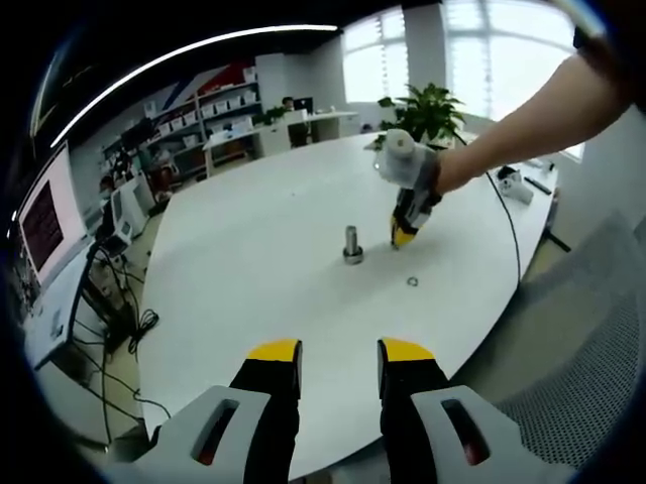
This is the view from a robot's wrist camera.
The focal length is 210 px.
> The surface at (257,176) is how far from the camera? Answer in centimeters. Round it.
81
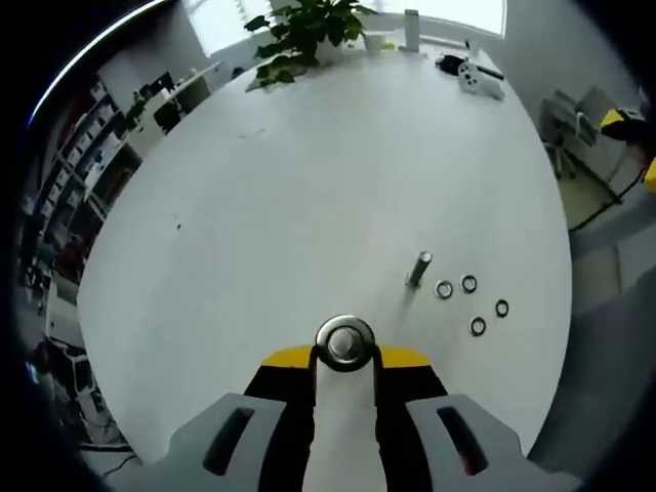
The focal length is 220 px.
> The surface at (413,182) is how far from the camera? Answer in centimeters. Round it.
26
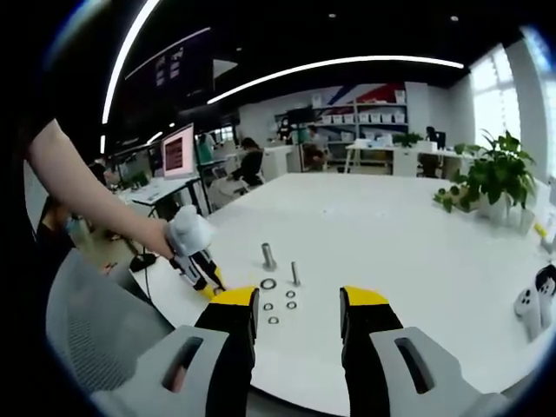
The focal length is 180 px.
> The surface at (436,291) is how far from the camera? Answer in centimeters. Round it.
26
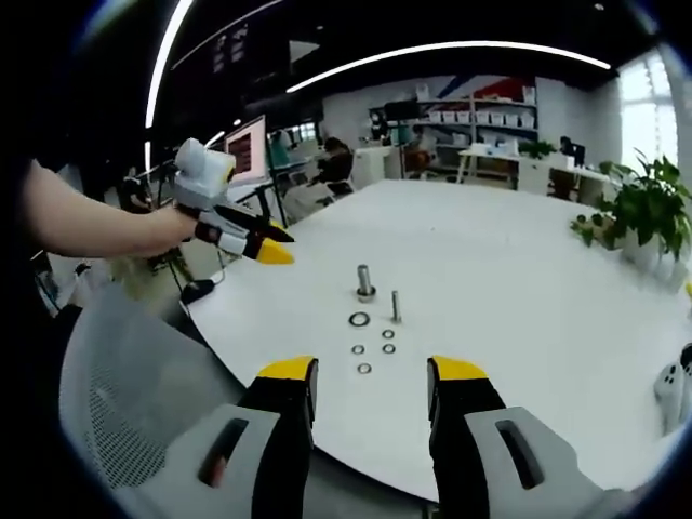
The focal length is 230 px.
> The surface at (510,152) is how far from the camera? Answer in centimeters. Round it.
251
